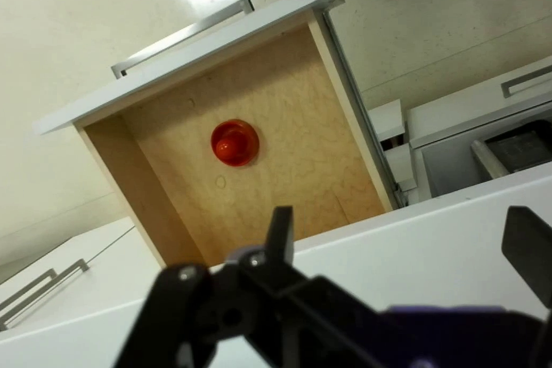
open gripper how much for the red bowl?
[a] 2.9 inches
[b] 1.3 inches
[a]
